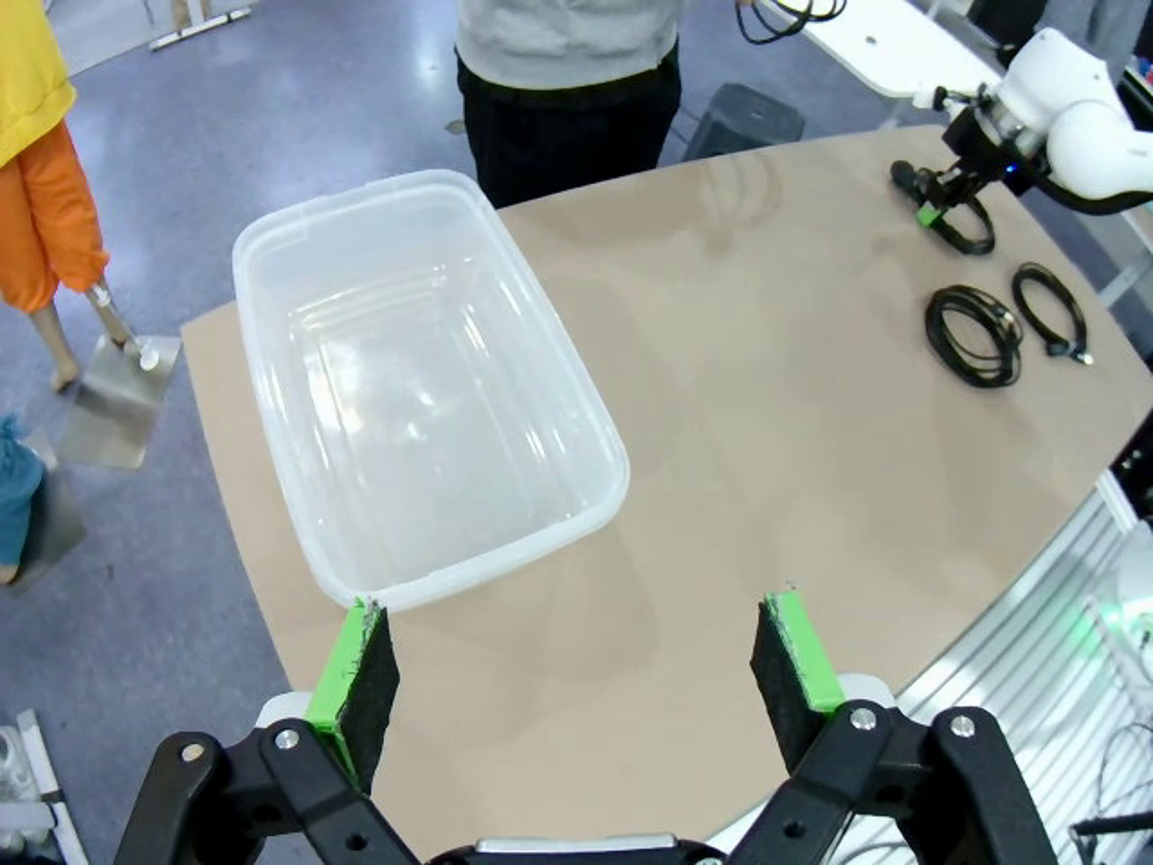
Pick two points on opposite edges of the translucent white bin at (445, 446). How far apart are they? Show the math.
True size ≈ 21.2 cm
Opposite edges: (266, 437), (564, 332)
Size in pixels = √((564 − 266)² + (437 − 332)²) = 316 px
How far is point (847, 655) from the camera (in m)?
0.495
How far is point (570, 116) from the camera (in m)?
0.800
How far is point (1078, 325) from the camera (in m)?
0.740
